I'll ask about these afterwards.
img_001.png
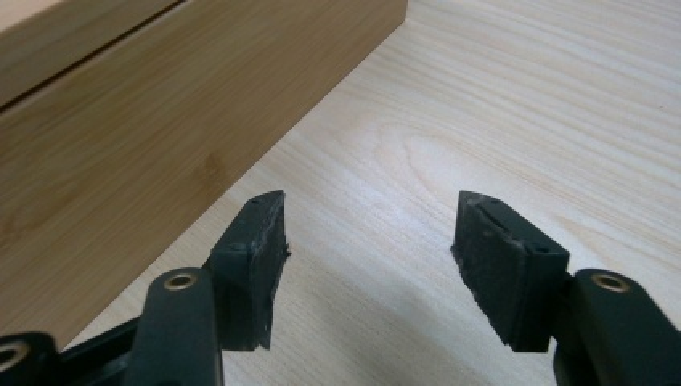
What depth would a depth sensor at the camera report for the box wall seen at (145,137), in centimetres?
10.2cm
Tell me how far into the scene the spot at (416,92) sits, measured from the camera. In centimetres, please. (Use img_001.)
17.5cm
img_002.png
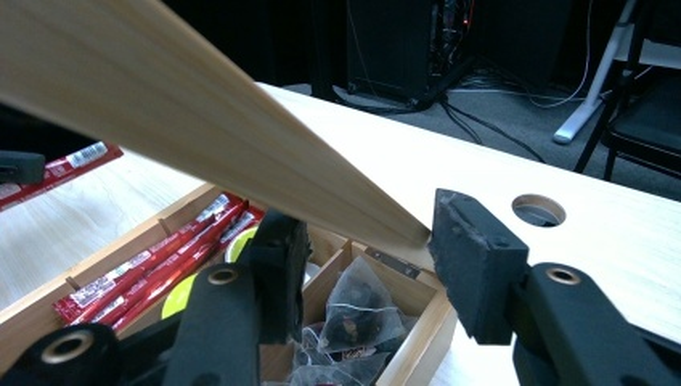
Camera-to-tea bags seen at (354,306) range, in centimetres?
20.8cm
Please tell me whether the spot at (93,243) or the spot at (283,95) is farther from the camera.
the spot at (283,95)
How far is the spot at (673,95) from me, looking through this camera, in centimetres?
92.1cm
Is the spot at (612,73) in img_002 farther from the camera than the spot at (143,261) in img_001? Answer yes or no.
yes
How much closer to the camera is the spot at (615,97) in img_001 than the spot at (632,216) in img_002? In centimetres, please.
17.1cm
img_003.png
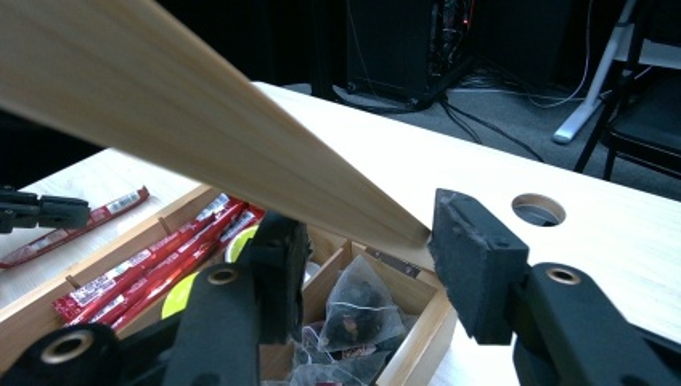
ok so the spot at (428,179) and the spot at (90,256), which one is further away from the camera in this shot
the spot at (428,179)
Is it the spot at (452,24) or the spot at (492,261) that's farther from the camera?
the spot at (452,24)
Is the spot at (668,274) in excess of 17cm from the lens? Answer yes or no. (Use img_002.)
yes
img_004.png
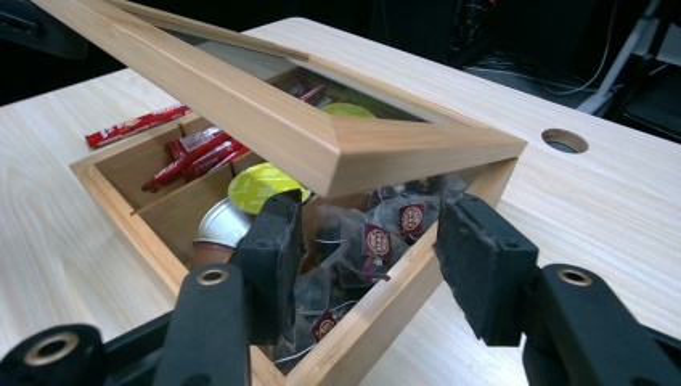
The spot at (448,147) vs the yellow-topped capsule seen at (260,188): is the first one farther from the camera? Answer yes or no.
no
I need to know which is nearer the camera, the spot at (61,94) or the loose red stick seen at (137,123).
the loose red stick seen at (137,123)
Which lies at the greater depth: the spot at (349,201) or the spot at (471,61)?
the spot at (471,61)
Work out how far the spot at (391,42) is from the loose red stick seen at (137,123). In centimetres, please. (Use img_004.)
160.7cm
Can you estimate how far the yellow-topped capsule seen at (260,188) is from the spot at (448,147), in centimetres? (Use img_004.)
12.5cm
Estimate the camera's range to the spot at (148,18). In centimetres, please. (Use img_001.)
8.5cm
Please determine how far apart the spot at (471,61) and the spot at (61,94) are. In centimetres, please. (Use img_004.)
203.5cm
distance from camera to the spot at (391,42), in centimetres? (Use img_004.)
176.6cm
